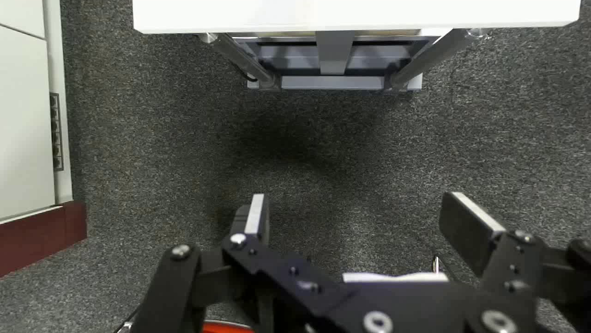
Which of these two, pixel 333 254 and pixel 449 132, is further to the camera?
pixel 333 254

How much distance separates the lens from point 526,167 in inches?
44.49

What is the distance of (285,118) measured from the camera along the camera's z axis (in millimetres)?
1206

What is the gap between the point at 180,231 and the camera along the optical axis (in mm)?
1306

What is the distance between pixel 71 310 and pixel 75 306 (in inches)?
1.06

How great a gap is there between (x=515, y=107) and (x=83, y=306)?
6.270ft

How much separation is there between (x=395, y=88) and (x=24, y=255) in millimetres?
1408

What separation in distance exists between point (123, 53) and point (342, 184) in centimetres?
100.7

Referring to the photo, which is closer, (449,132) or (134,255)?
(449,132)

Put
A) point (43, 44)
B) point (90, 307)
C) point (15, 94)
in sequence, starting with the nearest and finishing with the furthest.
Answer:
1. point (15, 94)
2. point (43, 44)
3. point (90, 307)

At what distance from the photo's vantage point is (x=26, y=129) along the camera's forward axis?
1.137 m

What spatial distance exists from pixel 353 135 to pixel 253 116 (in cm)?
38.6

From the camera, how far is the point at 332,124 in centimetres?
118.9

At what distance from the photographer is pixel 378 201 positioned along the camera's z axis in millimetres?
1202

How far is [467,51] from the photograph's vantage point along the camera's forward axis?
1107 mm

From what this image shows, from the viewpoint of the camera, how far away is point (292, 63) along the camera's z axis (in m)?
1.077

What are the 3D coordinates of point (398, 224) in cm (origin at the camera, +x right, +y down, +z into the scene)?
(41.1, 22.2, 120.3)

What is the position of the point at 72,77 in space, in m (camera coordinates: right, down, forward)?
(-0.888, -0.359, 1.289)

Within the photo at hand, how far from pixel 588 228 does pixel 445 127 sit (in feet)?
2.029

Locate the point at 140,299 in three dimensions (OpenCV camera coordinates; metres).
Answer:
(-0.647, 0.575, 1.360)

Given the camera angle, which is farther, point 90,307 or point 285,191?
point 90,307

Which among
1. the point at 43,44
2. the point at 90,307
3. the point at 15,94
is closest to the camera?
the point at 15,94

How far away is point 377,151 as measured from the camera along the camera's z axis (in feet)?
3.875
